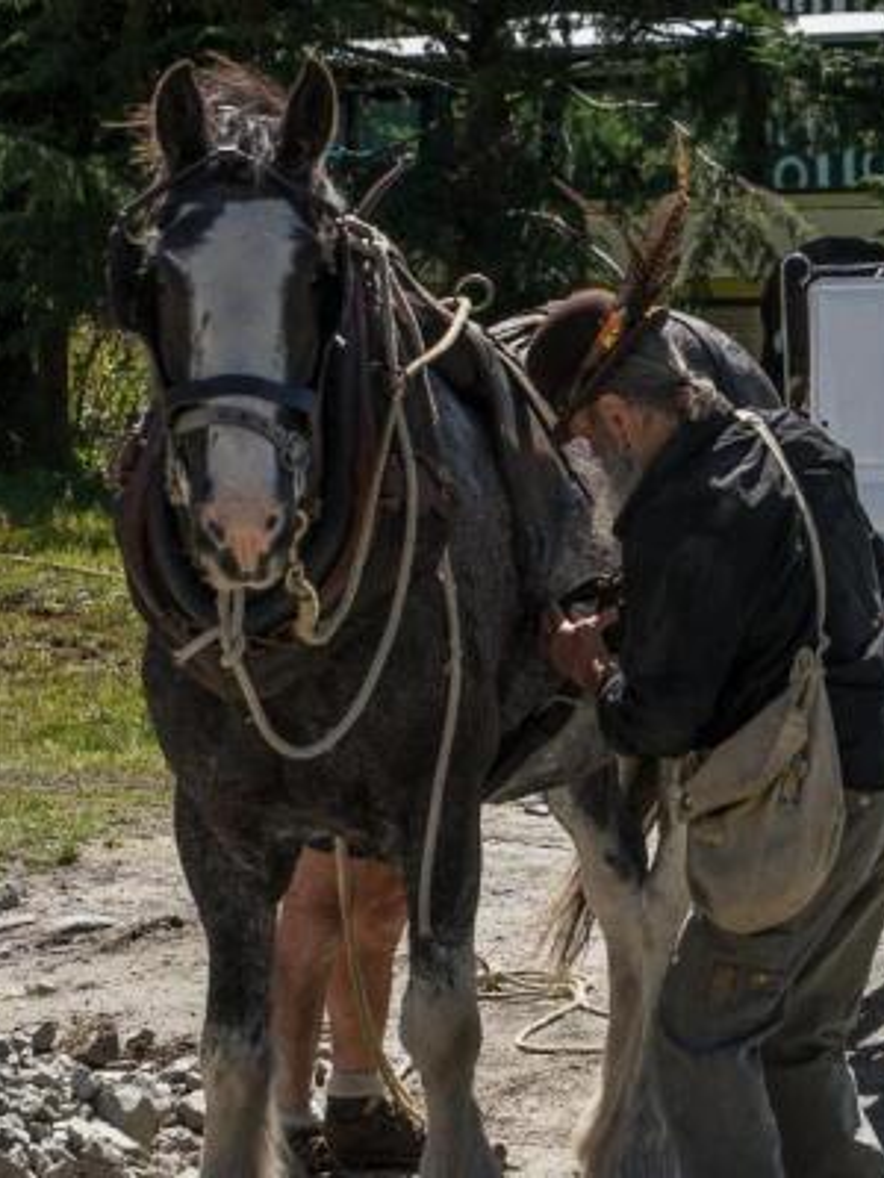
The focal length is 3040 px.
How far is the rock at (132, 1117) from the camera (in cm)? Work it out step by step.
Opposite edges: (98, 1088), (161, 1126)
Real size ≈ 15.1 cm
Apparent size = sqrt((161 - 98)^2 + (1126 - 1088)^2) = 74 px
Distance from the camera = focal length * real size / apparent size = 3040 * 15.1 / 74 = 620.3 cm
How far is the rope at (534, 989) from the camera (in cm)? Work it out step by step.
Opposite edges: (480, 997), (608, 1016)
Real size ≈ 32.7 cm
Apparent size = sqrt((608 - 480)^2 + (1016 - 997)^2) = 129 px
Distance from the camera = focal length * real size / apparent size = 3040 * 32.7 / 129 = 770.6 cm
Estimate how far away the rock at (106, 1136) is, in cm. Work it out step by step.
Opposite edges: (60, 1125), (142, 1149)
Real size ≈ 16.9 cm
Apparent size = sqrt((142 - 60)^2 + (1149 - 1125)^2) = 85 px
Distance from the camera = focal length * real size / apparent size = 3040 * 16.9 / 85 = 604.4 cm
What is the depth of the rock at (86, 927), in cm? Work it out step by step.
Opposite edges: (49, 936), (113, 917)
Real size ≈ 18.3 cm
Apparent size = sqrt((113 - 49)^2 + (936 - 917)^2) = 67 px
Distance from the camera = focal length * real size / apparent size = 3040 * 18.3 / 67 = 830.3 cm
